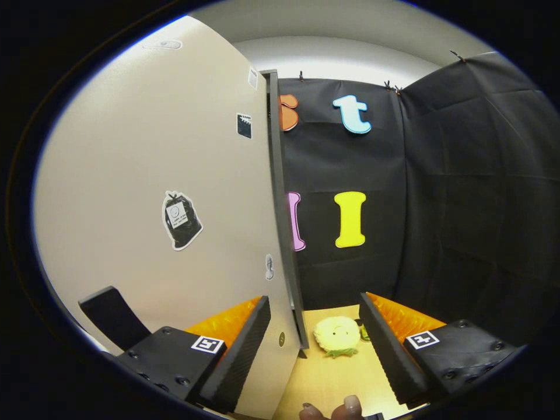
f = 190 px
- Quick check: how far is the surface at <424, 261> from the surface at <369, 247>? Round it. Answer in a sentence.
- From the surface at <424, 261> to the surface at <369, 247> it is 0.31 m.
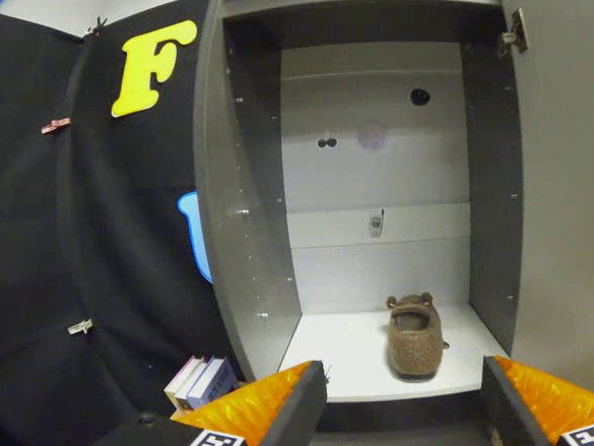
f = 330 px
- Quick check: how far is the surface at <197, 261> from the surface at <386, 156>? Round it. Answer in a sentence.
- From the surface at <197, 261> to the surface at <386, 156> it is 0.50 m.
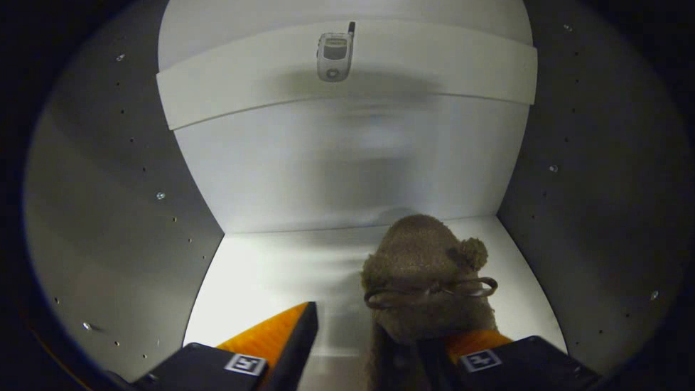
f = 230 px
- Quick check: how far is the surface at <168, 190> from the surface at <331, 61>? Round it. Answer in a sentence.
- From the surface at <168, 190> to the surface at <331, 61> it is 0.19 m.
